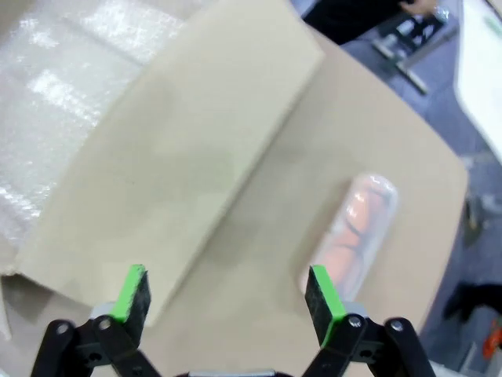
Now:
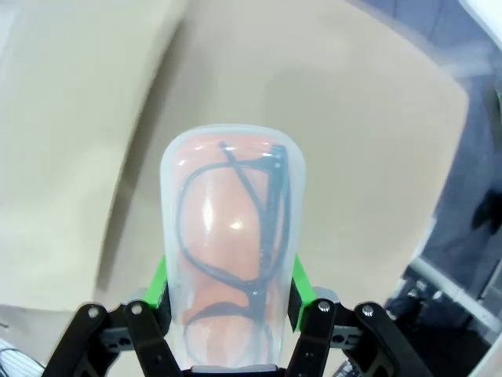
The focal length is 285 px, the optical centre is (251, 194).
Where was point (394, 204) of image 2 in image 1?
[426, 245]
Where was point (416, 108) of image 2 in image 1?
[439, 172]
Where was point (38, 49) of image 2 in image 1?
[214, 29]
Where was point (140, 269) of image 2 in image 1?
[214, 283]
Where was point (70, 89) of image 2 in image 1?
[230, 77]
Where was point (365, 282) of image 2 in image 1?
[405, 314]
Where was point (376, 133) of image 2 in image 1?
[415, 186]
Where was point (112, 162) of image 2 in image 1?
[241, 156]
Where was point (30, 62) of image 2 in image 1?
[205, 36]
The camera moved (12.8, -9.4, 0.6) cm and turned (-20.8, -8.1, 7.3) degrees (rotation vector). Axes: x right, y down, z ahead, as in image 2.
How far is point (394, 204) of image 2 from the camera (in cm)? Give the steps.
In image 1: (426, 245)
Lens distortion: too large to triangulate
Estimated depth ≈ 29.4 cm
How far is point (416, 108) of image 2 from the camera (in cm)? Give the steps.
In image 1: (439, 172)
Lens distortion: too large to triangulate
Estimated depth ≈ 27.1 cm
